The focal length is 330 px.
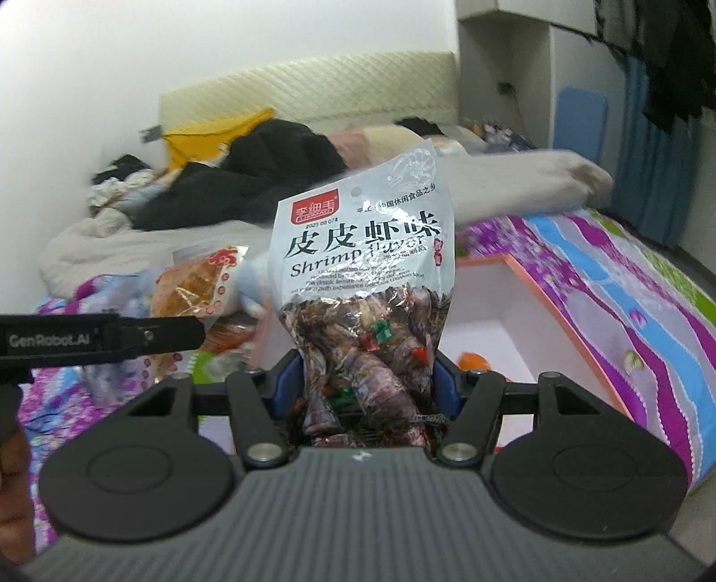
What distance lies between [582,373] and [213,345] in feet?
1.702

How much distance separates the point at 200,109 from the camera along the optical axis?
158.0 centimetres

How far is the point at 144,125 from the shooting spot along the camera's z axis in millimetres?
1613

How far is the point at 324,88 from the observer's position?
65.36 inches

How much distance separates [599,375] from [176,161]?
78.10 inches

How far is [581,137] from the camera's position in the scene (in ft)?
4.374

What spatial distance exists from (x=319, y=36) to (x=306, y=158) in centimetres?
123.3

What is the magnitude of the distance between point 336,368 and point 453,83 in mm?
2097

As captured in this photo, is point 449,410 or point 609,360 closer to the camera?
point 449,410

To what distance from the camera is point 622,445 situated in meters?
0.047

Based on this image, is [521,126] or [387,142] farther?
[521,126]

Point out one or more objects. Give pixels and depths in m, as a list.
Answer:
- pink box (514, 328): 0.440 m
- silver shrimp-flavour bag (365, 287): 0.140 m
- striped purple bedspread (636, 287): 0.503 m

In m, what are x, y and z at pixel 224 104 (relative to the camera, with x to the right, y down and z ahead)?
(-0.790, -0.990, 1.594)

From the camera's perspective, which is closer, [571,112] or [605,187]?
[605,187]

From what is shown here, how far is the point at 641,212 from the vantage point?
5.446 ft

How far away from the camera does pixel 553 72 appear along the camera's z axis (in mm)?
1354

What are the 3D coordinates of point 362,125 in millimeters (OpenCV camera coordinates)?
(-7, -876, 1778)

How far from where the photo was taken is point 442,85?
172.8 cm
